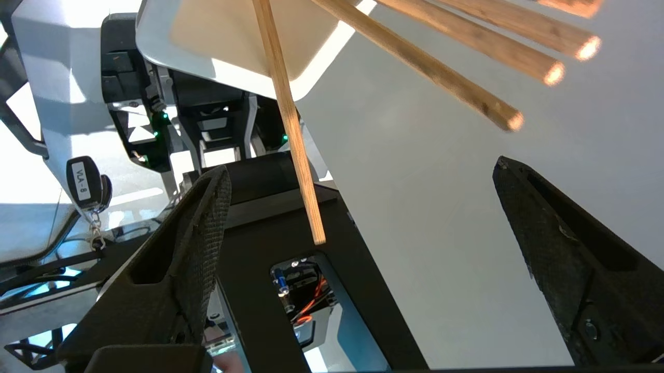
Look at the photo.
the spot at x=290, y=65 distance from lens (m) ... 0.157
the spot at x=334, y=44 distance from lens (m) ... 0.152
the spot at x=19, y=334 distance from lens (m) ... 0.292
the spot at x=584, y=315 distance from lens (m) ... 0.076
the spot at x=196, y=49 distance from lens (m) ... 0.127
